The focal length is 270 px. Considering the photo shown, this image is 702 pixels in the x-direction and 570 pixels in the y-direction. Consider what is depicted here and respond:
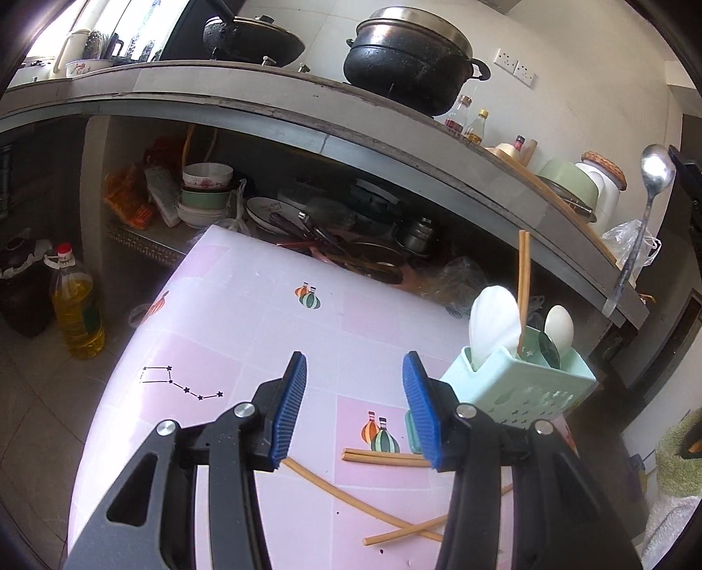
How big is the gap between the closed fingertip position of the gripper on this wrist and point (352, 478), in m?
0.13

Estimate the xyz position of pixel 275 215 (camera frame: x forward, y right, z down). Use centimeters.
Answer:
(52.4, -15.7, -16.6)

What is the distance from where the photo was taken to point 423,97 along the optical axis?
1.382ft

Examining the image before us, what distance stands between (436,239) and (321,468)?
0.82 m

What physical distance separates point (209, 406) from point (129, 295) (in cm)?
80.9

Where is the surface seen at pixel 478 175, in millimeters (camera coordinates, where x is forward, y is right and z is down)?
(341, 189, -178)

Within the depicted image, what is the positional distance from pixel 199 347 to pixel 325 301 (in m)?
0.19

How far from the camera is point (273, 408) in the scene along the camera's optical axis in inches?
3.12

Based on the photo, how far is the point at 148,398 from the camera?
163 mm

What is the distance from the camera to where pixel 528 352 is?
0.25 meters

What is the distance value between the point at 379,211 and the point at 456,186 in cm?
43.6

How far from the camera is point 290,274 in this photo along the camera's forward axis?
0.40m

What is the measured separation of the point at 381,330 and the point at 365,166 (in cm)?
25.6

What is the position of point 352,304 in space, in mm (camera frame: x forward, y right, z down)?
(401, 2, 14)

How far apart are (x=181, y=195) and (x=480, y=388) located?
0.78 m

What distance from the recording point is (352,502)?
0.17 m

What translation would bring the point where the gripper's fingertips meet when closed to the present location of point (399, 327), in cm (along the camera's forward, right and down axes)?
(27.0, 7.2, 1.4)

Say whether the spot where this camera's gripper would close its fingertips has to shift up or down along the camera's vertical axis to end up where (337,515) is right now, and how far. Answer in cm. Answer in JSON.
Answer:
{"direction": "down", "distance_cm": 13.4}

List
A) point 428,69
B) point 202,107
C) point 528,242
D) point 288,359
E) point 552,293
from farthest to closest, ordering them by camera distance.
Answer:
point 552,293, point 428,69, point 202,107, point 288,359, point 528,242

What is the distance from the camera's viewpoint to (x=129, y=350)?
0.20 meters

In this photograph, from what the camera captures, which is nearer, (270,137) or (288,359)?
(288,359)

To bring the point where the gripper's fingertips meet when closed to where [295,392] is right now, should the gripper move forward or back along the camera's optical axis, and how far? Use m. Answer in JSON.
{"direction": "back", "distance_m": 0.033}

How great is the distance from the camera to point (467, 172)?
0.34 meters

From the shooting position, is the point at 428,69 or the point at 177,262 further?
the point at 177,262

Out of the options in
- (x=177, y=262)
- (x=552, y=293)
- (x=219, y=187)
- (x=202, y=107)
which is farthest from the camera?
(x=552, y=293)

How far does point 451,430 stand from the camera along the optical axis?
0.07 meters

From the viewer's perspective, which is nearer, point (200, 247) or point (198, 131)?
point (200, 247)
